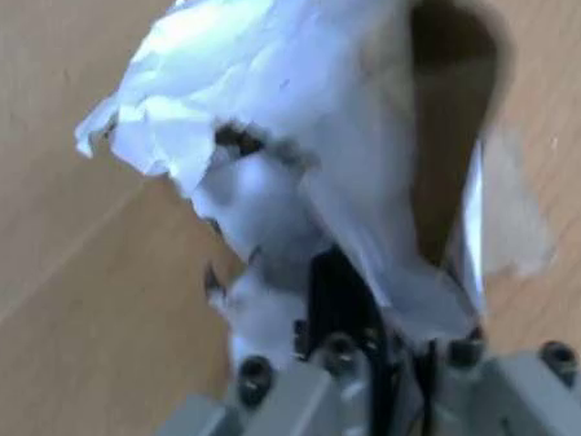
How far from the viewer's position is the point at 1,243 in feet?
0.55

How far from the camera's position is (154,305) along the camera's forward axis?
0.15m

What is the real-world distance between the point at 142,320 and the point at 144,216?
0.098 ft

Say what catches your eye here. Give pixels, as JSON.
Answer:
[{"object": "crumpled silvery wrapper", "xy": [306, 171]}]

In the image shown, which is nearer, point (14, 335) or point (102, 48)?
point (14, 335)

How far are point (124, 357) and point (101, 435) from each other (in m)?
0.02

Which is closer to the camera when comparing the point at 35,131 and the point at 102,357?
the point at 102,357

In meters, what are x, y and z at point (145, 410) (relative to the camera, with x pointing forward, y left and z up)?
(0.141, 0.048, -0.048)

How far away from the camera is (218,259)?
0.15 metres

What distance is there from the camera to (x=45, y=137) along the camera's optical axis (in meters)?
0.18

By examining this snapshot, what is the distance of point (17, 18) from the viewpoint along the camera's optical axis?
20.0 cm

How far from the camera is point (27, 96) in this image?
0.612 ft

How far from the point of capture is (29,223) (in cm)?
16.8

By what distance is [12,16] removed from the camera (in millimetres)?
201

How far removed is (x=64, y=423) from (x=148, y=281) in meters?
0.04

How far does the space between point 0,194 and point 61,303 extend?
47mm

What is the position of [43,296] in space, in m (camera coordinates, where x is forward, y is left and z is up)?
(0.159, 0.090, -0.022)
